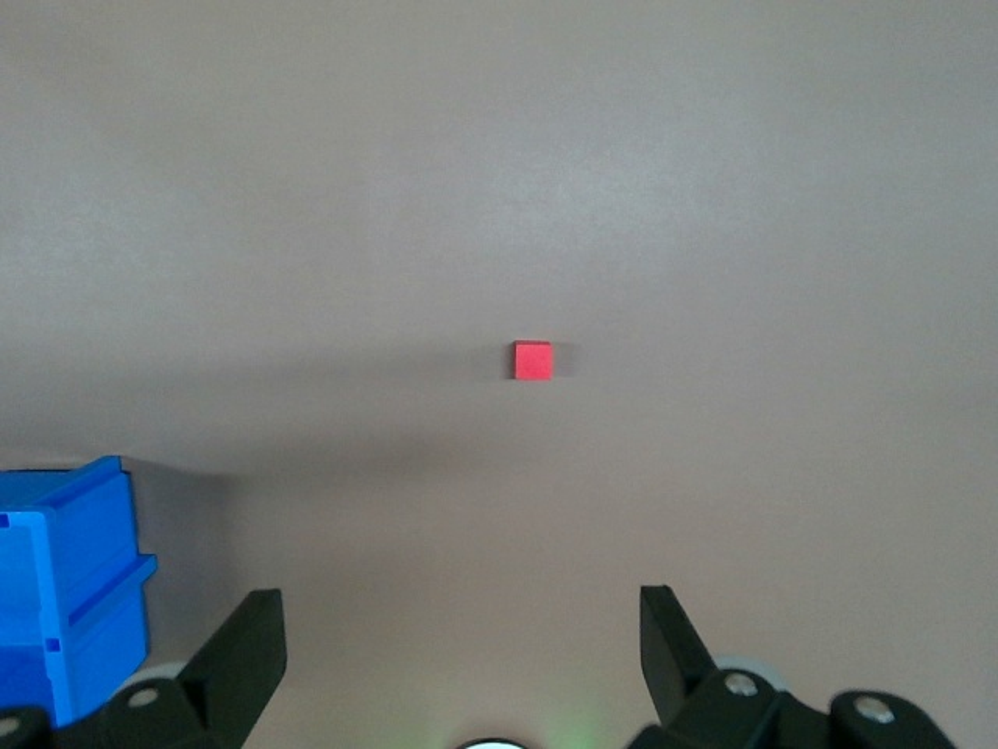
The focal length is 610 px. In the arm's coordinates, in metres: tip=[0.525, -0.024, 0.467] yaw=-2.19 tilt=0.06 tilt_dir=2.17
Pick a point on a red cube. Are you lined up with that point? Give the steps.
Red cube: at (532, 354)
Spot straight below the gripper: (497, 355)
Gap right in the image ≈ 0.036 m
Gap up in the image ≈ 0.005 m
Image right, in the arm's axes = (cos(yaw), sin(yaw)) = (cos(-2.19), sin(-2.19)) = (-0.580, -0.814)
Image up, in the arm's axes = (-sin(yaw), cos(yaw)) = (0.814, -0.580)
Move = gap right * image right + gap up * image up = 0.036 * (-0.580, -0.814) + 0.005 * (0.814, -0.580) = (-0.017, -0.032) m
Goal = tip + move = (0.525, -0.024) + (-0.017, -0.032) = (0.508, -0.056) m
Length of the move = sqrt((-0.017)^2 + (-0.032)^2) = 0.036 m
Lined up (within 0.02 m)? 0.036 >= 0.02, so no
